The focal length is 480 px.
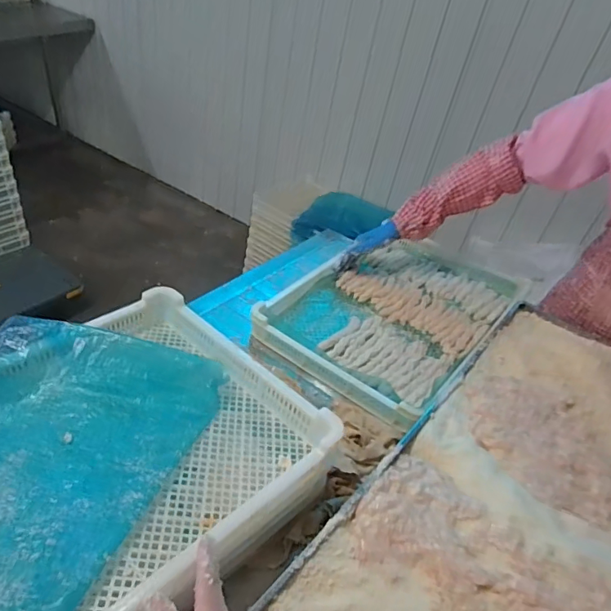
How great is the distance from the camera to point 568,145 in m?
1.014

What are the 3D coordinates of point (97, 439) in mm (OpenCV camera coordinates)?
(-269, 174, 577)

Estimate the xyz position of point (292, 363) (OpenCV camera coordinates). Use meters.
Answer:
(-0.031, 0.120, 0.951)

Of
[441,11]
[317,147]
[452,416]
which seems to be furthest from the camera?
[317,147]

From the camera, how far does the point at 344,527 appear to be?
612 mm

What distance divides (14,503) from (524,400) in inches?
31.11

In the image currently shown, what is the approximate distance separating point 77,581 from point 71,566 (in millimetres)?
21

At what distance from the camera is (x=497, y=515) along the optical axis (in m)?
0.656

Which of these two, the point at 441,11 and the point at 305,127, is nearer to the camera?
the point at 441,11

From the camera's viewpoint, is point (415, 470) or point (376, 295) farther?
point (376, 295)

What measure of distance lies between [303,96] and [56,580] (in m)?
2.573

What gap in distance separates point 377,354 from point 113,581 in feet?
2.204

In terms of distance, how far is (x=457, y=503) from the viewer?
2.173ft

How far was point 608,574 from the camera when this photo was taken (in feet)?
1.991

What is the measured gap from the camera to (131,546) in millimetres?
475

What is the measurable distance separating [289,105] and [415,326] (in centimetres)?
196.3

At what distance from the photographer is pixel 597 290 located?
110.1cm

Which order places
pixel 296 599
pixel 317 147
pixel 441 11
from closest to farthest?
1. pixel 296 599
2. pixel 441 11
3. pixel 317 147

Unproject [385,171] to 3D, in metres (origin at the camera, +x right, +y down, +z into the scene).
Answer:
(0.362, -0.610, 2.502)

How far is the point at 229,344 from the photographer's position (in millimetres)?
732

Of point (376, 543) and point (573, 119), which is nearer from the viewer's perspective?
point (376, 543)

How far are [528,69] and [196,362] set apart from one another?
187.9 centimetres

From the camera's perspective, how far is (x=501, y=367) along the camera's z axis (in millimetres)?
934
